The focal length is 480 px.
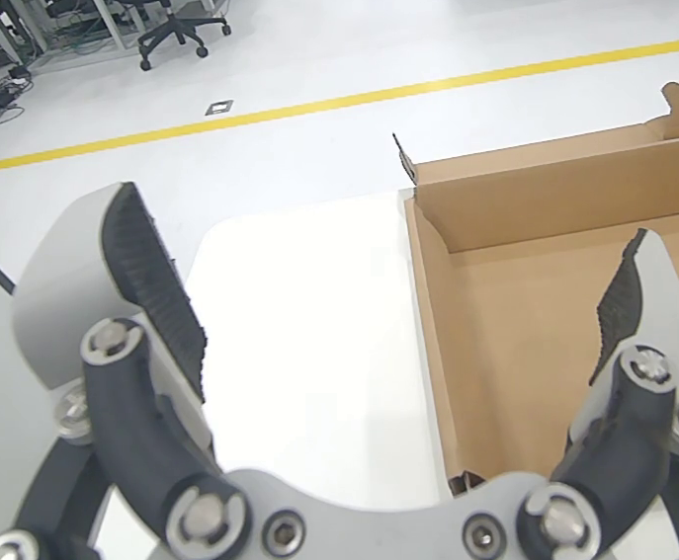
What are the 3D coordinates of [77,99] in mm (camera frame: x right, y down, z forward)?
(-1588, -1083, 2825)

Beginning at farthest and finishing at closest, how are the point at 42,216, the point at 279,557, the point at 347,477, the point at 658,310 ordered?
1. the point at 42,216
2. the point at 347,477
3. the point at 658,310
4. the point at 279,557

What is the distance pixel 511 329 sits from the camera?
1.124ft

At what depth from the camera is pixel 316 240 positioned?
18.38 inches

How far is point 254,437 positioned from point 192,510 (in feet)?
0.972

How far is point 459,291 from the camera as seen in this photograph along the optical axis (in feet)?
1.237

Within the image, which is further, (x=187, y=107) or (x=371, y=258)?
(x=187, y=107)

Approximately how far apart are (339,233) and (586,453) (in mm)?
401

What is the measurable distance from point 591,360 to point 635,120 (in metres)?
1.662

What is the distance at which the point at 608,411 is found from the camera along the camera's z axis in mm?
75

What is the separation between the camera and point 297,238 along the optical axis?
474 mm

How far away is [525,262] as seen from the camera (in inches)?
14.88

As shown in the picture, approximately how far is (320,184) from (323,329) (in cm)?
140.4

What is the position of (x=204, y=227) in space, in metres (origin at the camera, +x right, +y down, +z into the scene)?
(-0.482, -0.188, 1.728)

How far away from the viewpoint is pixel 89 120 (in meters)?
2.587

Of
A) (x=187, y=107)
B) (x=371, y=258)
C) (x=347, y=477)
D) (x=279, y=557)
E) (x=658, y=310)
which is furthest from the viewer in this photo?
(x=187, y=107)

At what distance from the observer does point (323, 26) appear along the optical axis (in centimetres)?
280.7

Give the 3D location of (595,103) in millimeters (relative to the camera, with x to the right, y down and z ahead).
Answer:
(998, -680, 1677)

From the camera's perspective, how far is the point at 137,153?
2.219m

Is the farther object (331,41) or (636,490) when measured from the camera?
(331,41)

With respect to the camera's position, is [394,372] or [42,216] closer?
[394,372]

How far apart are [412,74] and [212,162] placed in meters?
1.019

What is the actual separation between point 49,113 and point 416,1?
233.8cm
